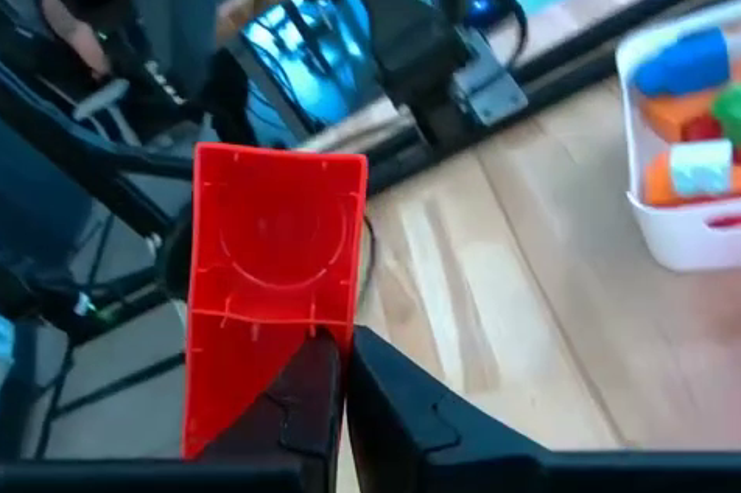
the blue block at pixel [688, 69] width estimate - 4 cm
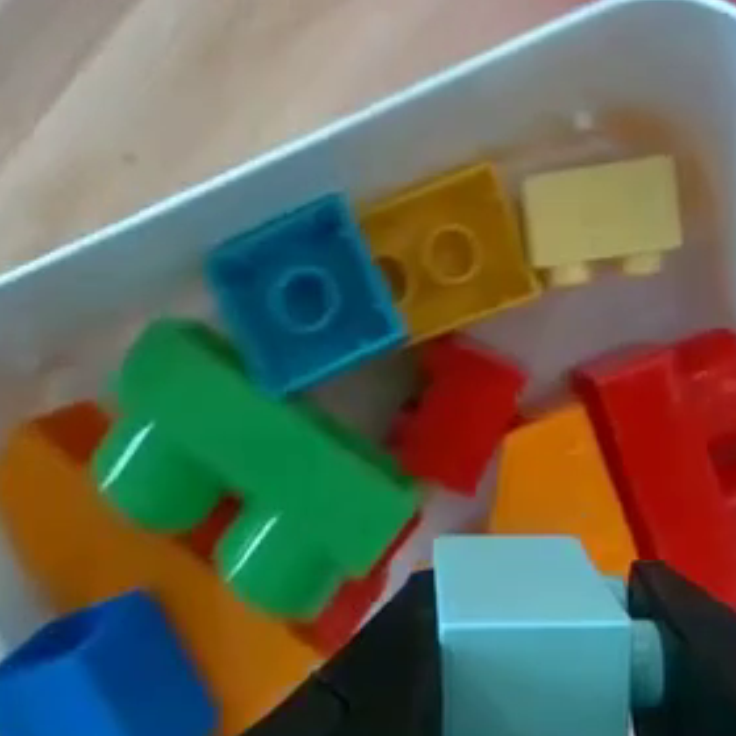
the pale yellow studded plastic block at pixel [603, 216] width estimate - 2 cm
